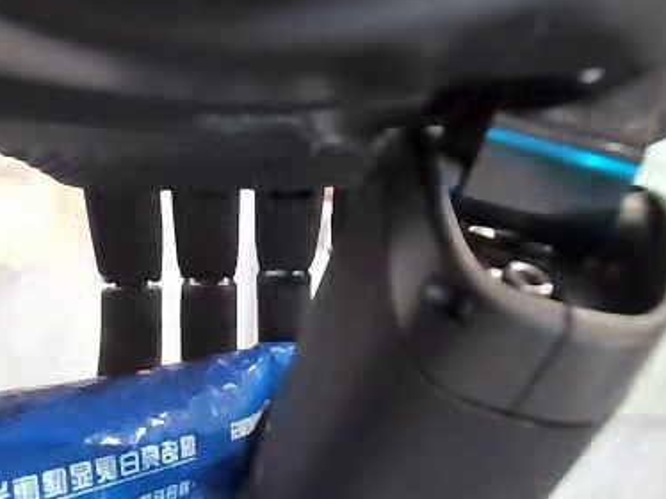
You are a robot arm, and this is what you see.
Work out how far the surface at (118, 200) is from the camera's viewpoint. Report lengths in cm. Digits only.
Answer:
11.6
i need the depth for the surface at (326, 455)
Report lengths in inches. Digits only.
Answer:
2.5
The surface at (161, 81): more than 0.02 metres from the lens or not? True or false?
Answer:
True.
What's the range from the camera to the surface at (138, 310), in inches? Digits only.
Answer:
5.1
